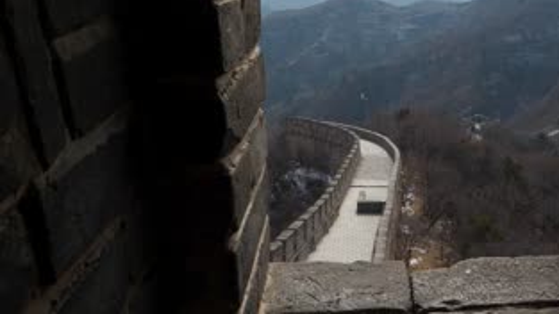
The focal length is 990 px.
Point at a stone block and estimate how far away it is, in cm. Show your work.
Position in the image: (83, 195)
Endpoints: (50, 266), (118, 127)
Apparent size = sqrt((118 - 50)**2 + (266 - 127)**2) = 155 px
Actual size ~ 25.0 cm
Distance = focal length * actual size / apparent size = 990 * 25.0 / 155 = 159.7 cm
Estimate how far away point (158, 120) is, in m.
1.656
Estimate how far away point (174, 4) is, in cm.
164.9
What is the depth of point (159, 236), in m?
1.660
